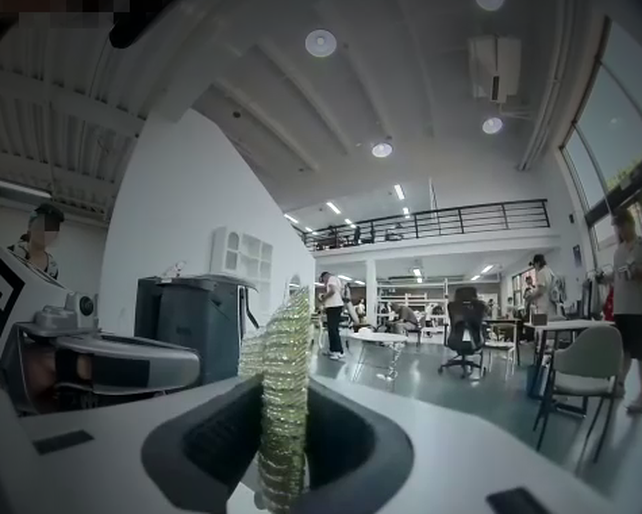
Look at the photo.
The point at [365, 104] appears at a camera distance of 5.0 meters.
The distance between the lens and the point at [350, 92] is 4.7 meters.
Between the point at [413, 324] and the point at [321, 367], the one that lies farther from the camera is the point at [413, 324].
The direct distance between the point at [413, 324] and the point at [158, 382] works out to 5.3 meters.
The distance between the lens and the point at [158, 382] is 0.1 meters.
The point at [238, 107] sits 4.4 meters from the camera.
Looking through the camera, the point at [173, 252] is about 1.9 meters away.
